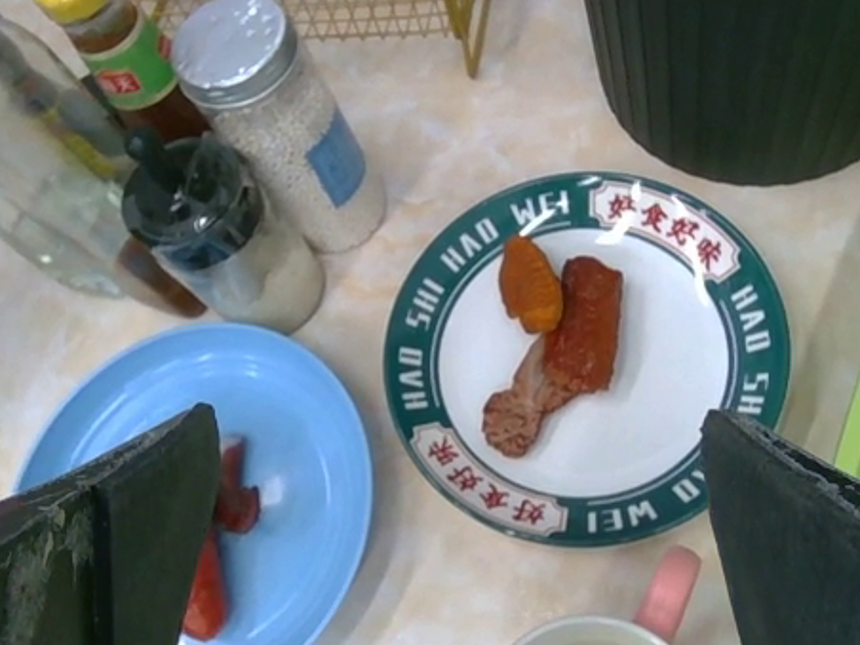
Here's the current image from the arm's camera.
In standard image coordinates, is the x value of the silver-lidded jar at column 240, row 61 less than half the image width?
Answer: Yes
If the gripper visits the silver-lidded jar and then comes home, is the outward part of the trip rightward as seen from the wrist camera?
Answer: No
